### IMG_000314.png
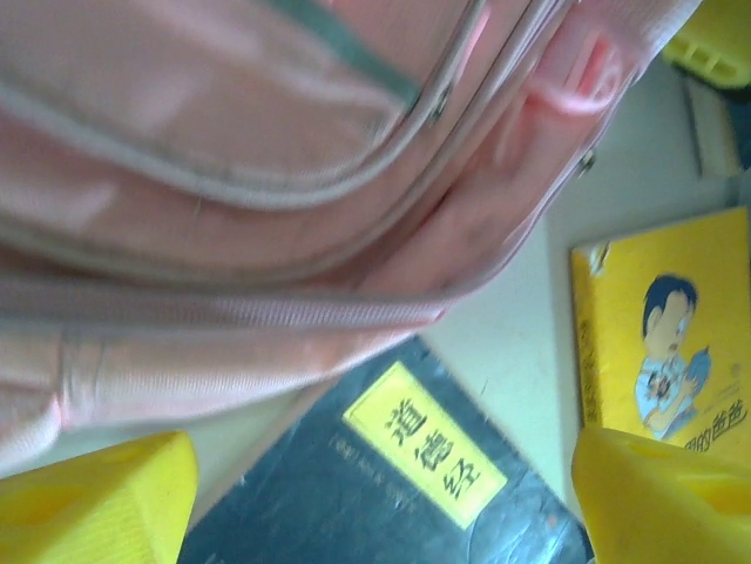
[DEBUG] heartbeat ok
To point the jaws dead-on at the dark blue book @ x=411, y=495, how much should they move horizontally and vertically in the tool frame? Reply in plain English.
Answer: Move the gripper 1.3 cm right and 9.9 cm down.
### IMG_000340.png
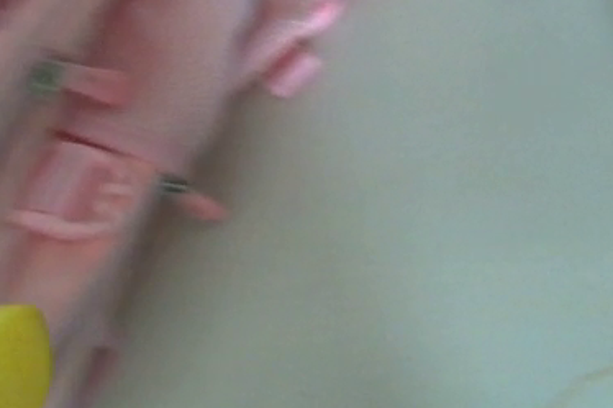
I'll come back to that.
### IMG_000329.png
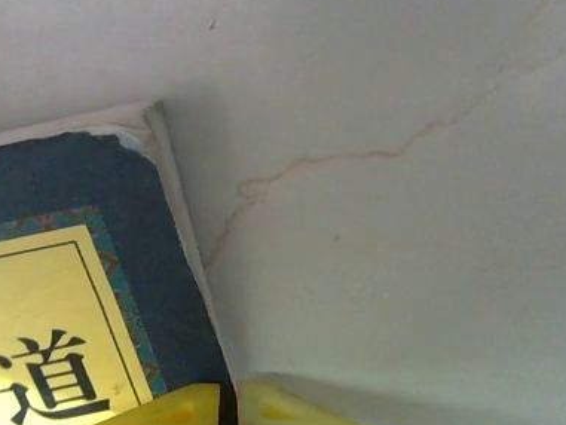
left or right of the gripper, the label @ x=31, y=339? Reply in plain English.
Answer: Left, judging by the image.
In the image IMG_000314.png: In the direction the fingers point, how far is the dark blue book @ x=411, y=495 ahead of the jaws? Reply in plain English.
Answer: 7.1 cm forward.
